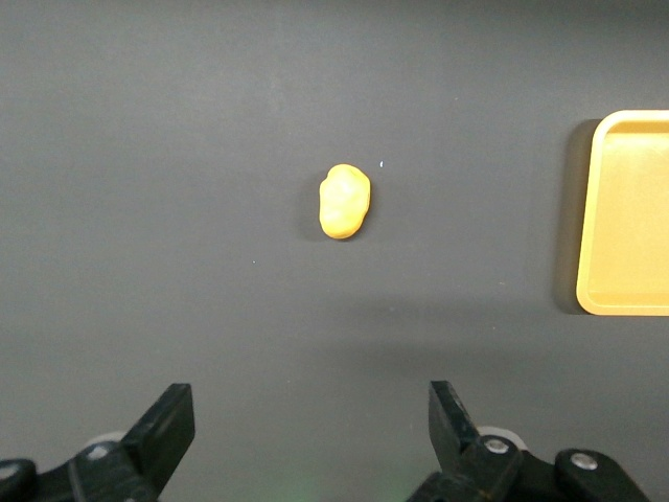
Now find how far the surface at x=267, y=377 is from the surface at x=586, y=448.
Approximately 19.2 inches.

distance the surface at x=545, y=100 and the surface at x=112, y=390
Approximately 28.6 inches.

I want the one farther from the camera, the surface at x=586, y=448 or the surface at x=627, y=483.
The surface at x=586, y=448.

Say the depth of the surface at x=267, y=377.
Approximately 23.1 inches.

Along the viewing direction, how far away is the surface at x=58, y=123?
Approximately 20.9 inches.

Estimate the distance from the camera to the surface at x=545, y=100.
Approximately 20.4 inches.

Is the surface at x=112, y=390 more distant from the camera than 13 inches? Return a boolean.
True

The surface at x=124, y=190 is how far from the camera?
Approximately 21.5 inches.

